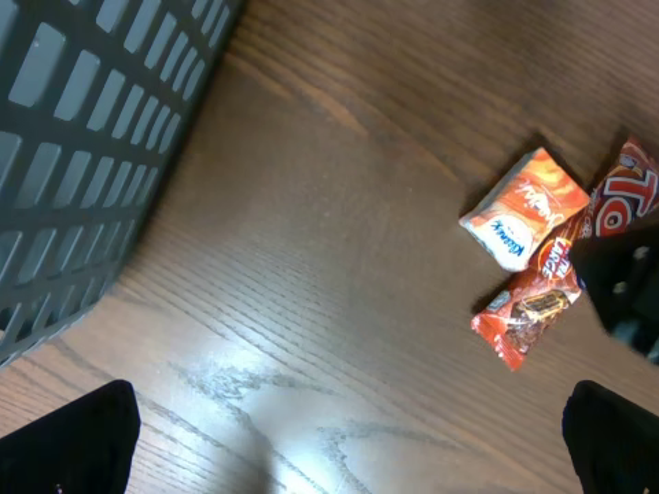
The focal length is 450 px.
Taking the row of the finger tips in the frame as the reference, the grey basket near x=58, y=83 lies above it.
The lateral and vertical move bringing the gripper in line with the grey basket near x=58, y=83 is 9.8 cm left and 5.6 cm up.
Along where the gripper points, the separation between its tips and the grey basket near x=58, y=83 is 8.9 cm.
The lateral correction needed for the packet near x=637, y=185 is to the right.
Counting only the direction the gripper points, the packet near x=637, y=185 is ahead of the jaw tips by 21.9 cm.
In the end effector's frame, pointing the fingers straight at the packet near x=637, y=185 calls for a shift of 19.7 cm right and 2.2 cm down.
